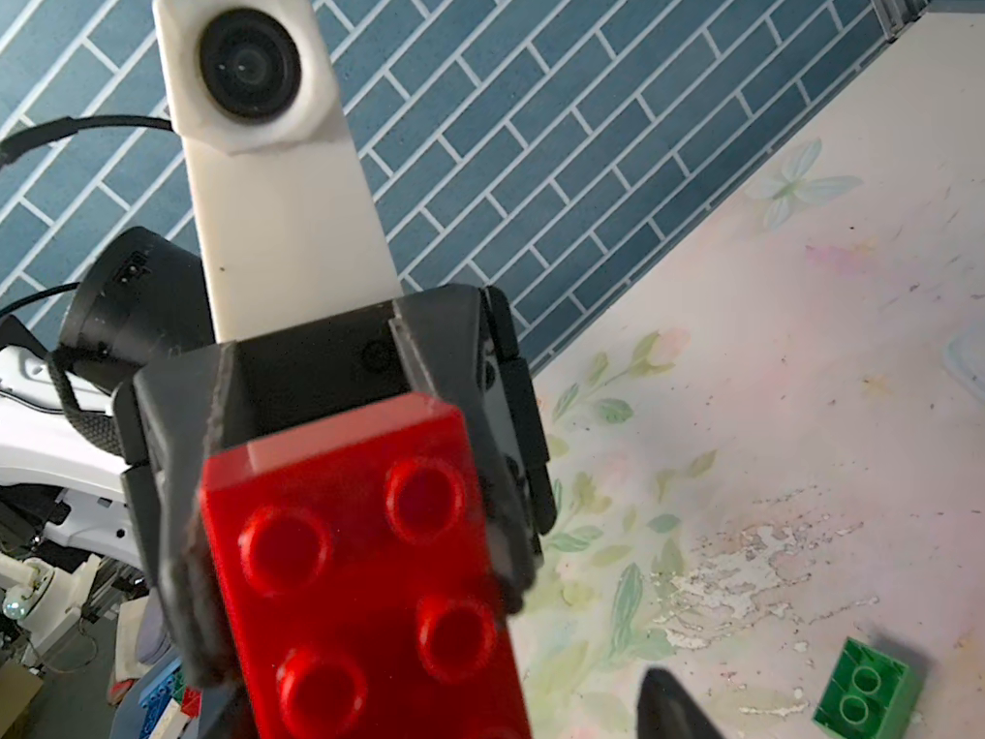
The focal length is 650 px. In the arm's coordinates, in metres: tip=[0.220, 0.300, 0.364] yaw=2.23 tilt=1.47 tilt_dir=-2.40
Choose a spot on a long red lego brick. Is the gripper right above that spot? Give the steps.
Long red lego brick: at (375, 630)
Where the gripper would land: below the picture
Error right in the picture ≈ 0.012 m
Error up in the picture ≈ -0.008 m (as if seen from straight overhead; perspective puts the point's pixel above the landing spot)
Picture right, in the arm's axes = (cos(yaw), sin(yaw)) = (cos(2.23), sin(2.23)) = (-0.612, 0.790)
Picture up, in the arm's axes = (-sin(yaw), cos(yaw)) = (-0.790, -0.612)
Move = error right × picture right + error up × picture up = 0.012 × (-0.612, 0.790) + (-0.008) × (-0.790, -0.612) = (-0.001, 0.014) m
Goal = tip + move = (0.220, 0.300) + (-0.001, 0.014) = (0.219, 0.314) m
Distance to move = √((-0.001)² + 0.014²) = 0.014 m
Lined up (within 0.02 m)? 0.014 < 0.02, so yes
